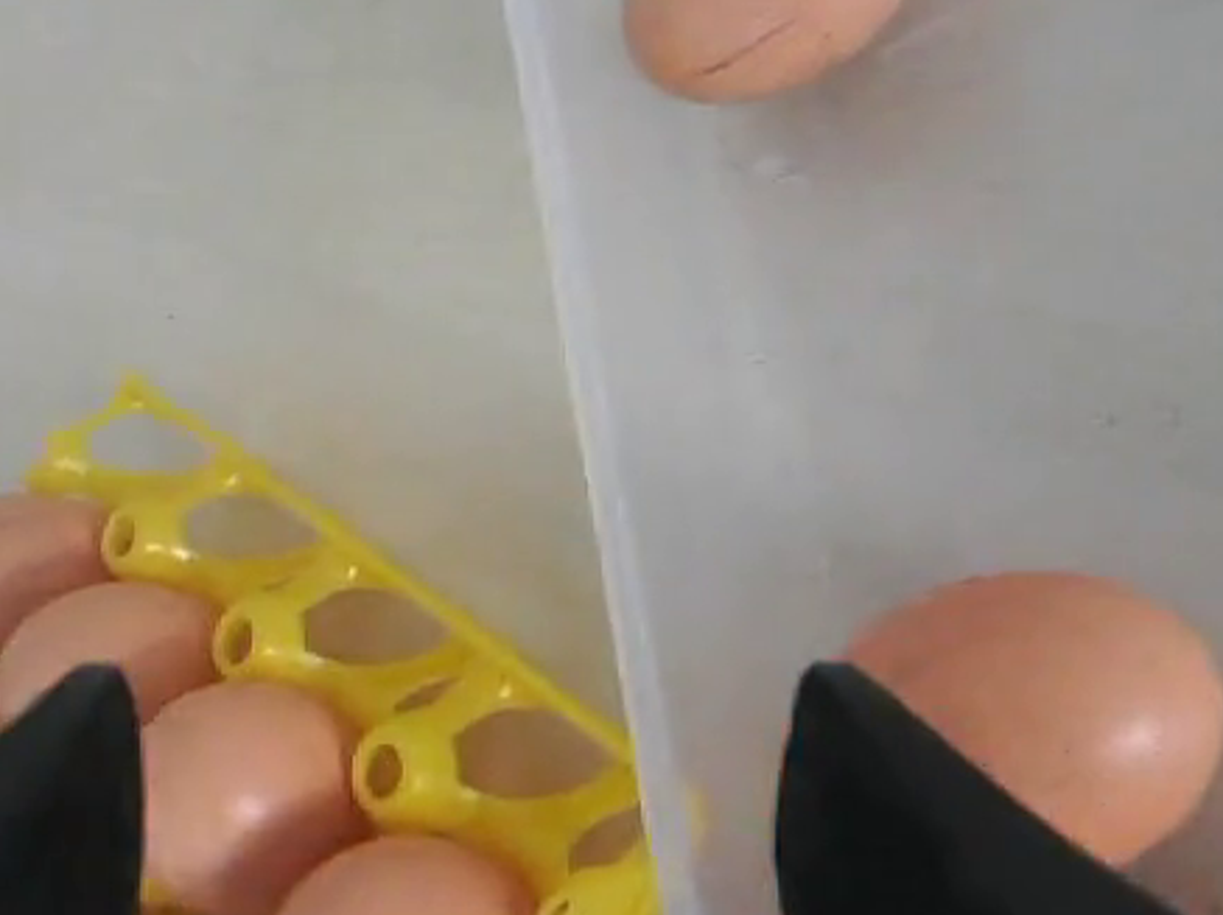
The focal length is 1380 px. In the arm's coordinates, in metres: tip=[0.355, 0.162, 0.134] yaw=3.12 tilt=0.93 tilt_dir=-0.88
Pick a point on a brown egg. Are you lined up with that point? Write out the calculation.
Brown egg: at (1078, 692)
Going straight down, the gripper lands at: (1016, 798)
Error right in the picture ≈ 0.024 m
Error up in the picture ≈ 0.013 m
Picture right, in the arm's axes = (cos(yaw), sin(yaw)) = (cos(3.12), sin(3.12)) = (-1.000, 0.022)
Picture up, in the arm's axes = (-sin(yaw), cos(yaw)) = (-0.022, -1.000)
Move = error right × picture right + error up × picture up = 0.024 × (-1.000, 0.022) + 0.013 × (-0.022, -1.000) = (-0.024, -0.012) m
Goal = tip + move = (0.355, 0.162) + (-0.024, -0.012) = (0.331, 0.150) m
Distance to move = √((-0.024)² + (-0.012)²) = 0.027 m
Lined up (within 0.02 m)? 0.027 ≥ 0.02, so no
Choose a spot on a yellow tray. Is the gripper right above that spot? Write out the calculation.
Yellow tray: at (407, 706)
Going straight down, the gripper lands at: (1016, 798)
Error right in the picture ≈ -0.101 m
Error up in the picture ≈ 0.016 m
Picture right, in the arm's axes = (cos(yaw), sin(yaw)) = (cos(3.12), sin(3.12)) = (-1.000, 0.022)
Picture up, in the arm's axes = (-sin(yaw), cos(yaw)) = (-0.022, -1.000)
Move = error right × picture right + error up × picture up = -0.101 × (-1.000, 0.022) + 0.016 × (-0.022, -1.000) = (0.101, -0.018) m
Goal = tip + move = (0.355, 0.162) + (0.101, -0.018) = (0.456, 0.144) m
Distance to move = √(0.101² + (-0.018)²) = 0.103 m
Lined up (within 0.02 m)? 0.103 ≥ 0.02, so no
